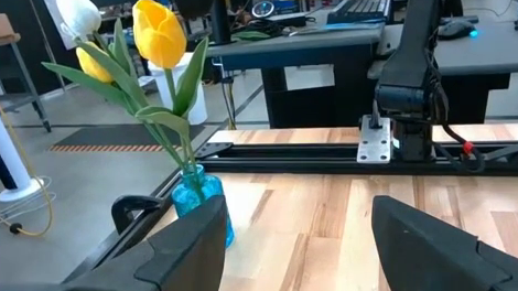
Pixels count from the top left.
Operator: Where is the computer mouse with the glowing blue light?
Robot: On the grey desk in the background
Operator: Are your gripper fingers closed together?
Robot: No, they are apart
Operator: Horizontal and vertical move so the jaws point at the tulips @ <158, 31> in centimeters?
Robot: 8.1 centimetres to the left; 4.8 centimetres up
Operator: How far ahead of the fingertips, in the direction they point, is the tulips @ <158, 31> in centimeters?
Robot: about 14.0 centimetres
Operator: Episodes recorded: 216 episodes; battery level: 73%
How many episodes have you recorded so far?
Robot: I have recorded 216 episodes so far.
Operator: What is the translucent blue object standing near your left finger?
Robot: A vase
